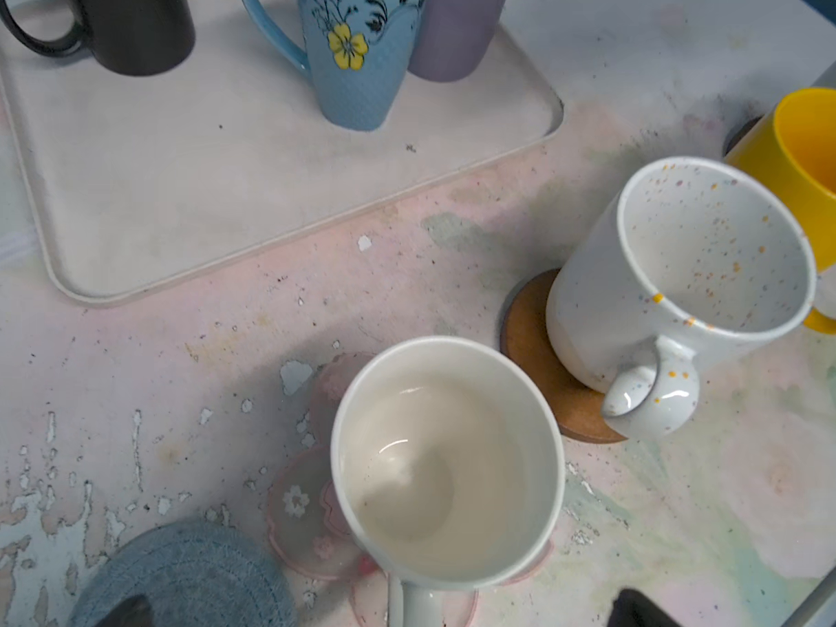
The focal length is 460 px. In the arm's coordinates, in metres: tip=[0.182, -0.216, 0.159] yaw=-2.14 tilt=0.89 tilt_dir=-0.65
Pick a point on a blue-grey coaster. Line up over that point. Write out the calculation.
Blue-grey coaster: at (215, 588)
Where the gripper would land: (344, 582)
Gap right in the image ≈ -0.063 m
Gap up in the image ≈ -0.002 m
Image right, in the arm's axes = (cos(yaw), sin(yaw)) = (cos(-2.14), sin(-2.14)) = (-0.539, -0.842)
Image up, in the arm's axes = (-sin(yaw), cos(yaw)) = (0.842, -0.539)
Move = gap right · image right + gap up · image up = -0.063 · (-0.539, -0.842) + (-0.002) · (0.842, -0.539) = (0.032, 0.054) m
Target = tip + move = (0.182, -0.216) + (0.032, 0.054) = (0.214, -0.162) m
Distance to move = √(0.032² + 0.054²) = 0.063 m
Lined up already (within 0.02 m)? 0.063 ≥ 0.02, so no
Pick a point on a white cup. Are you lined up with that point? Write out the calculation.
White cup: at (687, 279)
Where the gripper would land: (344, 582)
Gap right in the image ≈ 0.180 m
Gap up in the image ≈ 0.139 m
Image right, in the arm's axes = (cos(yaw), sin(yaw)) = (cos(-2.14), sin(-2.14)) = (-0.539, -0.842)
Image up, in the arm's axes = (-sin(yaw), cos(yaw)) = (0.842, -0.539)
Move = gap right · image right + gap up · image up = 0.180 · (-0.539, -0.842) + 0.139 · (0.842, -0.539) = (0.020, -0.226) m
Target = tip + move = (0.182, -0.216) + (0.020, -0.226) = (0.202, -0.442) m
Distance to move = √(0.020² + (-0.226)²) = 0.227 m
Lined up (within 0.02 m)? 0.227 ≥ 0.02, so no
